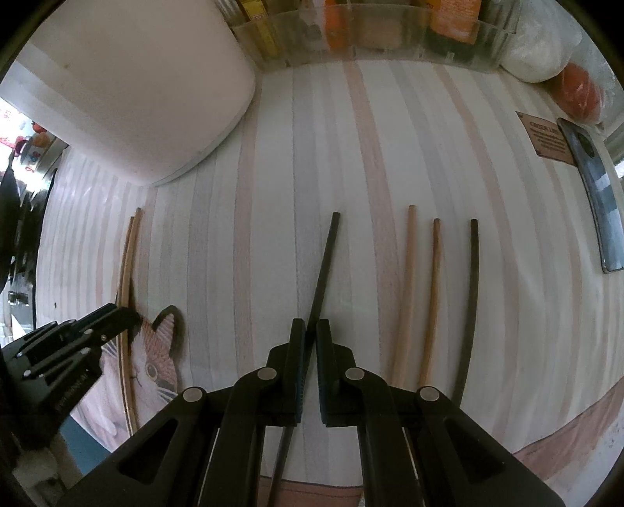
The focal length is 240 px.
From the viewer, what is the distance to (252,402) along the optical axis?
0.06 m

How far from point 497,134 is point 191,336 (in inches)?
10.25

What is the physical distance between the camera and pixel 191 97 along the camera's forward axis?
10.2 cm

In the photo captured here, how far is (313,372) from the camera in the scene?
121mm

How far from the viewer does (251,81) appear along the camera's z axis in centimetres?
13.8

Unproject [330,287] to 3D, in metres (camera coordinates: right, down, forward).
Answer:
(0.010, 0.010, 0.127)

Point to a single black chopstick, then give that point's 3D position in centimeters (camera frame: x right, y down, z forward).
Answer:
[326,257], at (0.8, -0.6, 12.9)

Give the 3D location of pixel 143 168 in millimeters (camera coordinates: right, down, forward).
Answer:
(-118, -70, 129)

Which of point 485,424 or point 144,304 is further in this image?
point 144,304

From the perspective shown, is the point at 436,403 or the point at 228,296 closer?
the point at 436,403

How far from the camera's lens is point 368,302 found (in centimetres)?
12.3

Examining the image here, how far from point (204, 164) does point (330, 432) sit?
0.648 ft

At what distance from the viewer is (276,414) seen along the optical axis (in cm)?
6.1

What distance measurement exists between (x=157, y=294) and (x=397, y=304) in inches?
6.29

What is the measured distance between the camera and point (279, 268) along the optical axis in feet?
0.44

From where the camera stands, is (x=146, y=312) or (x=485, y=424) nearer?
(x=485, y=424)

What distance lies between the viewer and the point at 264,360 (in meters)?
0.13

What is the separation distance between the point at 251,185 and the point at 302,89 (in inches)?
3.57
